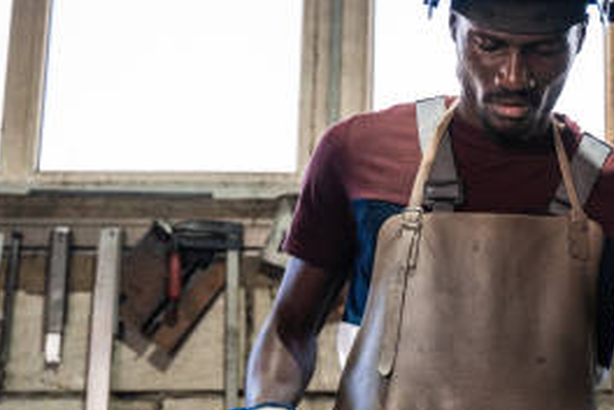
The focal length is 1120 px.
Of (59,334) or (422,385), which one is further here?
(59,334)

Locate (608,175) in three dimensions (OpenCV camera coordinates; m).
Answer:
(0.57, -0.05, 2.06)

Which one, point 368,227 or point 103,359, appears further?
point 103,359

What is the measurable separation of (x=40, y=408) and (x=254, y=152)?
99 centimetres

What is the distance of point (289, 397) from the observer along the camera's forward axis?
2086mm

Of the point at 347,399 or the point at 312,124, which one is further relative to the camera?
the point at 312,124

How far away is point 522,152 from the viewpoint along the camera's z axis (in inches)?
82.8

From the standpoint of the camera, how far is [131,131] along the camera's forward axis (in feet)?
12.0

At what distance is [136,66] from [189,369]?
104 cm

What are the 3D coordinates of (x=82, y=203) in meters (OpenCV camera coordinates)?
(-0.67, 0.00, 3.48)

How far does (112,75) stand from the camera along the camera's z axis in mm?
3733

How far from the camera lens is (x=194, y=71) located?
370cm

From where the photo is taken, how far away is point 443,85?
11.8 ft

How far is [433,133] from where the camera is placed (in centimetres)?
209

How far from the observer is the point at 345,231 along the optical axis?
216 centimetres

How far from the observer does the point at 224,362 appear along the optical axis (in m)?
3.28

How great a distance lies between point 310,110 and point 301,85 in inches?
3.7

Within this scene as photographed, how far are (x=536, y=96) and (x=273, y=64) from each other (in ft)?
5.88

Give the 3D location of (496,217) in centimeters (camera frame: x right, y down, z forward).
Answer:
(35, 2, 202)

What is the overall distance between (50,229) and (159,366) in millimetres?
528

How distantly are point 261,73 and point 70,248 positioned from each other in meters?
0.82
